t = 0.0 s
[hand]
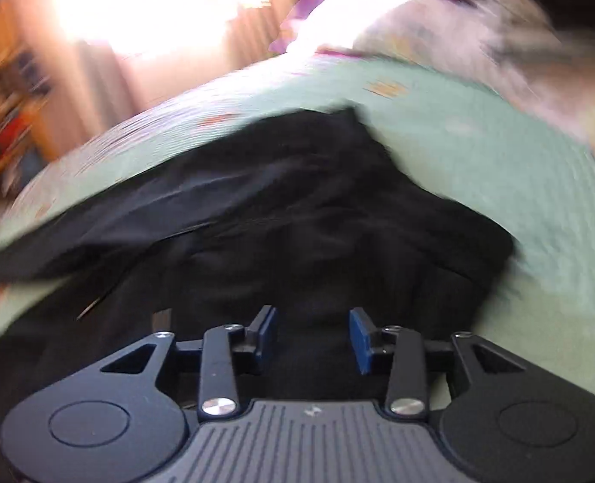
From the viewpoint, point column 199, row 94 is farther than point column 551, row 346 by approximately 108.2 cm.
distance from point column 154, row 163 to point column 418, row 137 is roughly 50.1 cm
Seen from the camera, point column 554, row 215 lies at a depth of 22.4 cm.
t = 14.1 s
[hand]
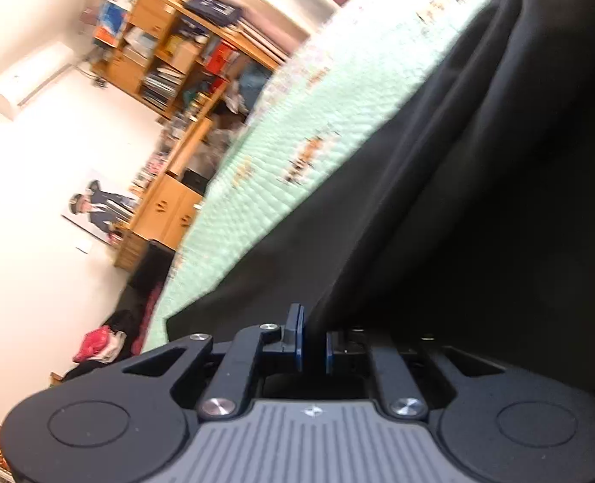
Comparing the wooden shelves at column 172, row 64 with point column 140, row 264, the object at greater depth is the wooden shelves at column 172, row 64.
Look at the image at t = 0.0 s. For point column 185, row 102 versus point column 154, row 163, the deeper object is point column 185, row 102.
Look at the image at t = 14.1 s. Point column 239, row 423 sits 5.5 cm from the camera.
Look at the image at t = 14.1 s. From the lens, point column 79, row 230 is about 171.1 cm away.
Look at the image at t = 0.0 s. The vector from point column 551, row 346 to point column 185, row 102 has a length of 133.1 cm.
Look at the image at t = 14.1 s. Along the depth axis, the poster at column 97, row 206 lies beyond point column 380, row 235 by 171.8 cm.
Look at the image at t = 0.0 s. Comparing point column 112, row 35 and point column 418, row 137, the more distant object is point column 112, row 35.
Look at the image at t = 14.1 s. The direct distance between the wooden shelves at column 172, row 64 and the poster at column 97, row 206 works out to 120.8 cm.
